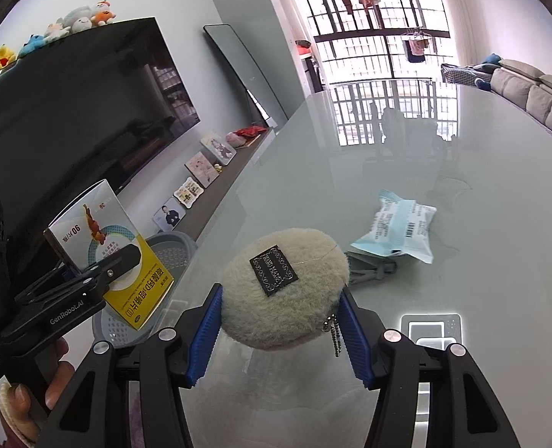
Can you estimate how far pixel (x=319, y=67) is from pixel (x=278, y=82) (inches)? approximately 54.1 inches
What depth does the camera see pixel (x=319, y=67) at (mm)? approximately 2774 millimetres
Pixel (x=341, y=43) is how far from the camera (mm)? approximately 2742 millimetres
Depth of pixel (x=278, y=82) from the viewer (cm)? approximately 193.2 centimetres
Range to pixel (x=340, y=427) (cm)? approximately 11.3 centimetres
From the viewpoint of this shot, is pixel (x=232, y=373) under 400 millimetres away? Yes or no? yes
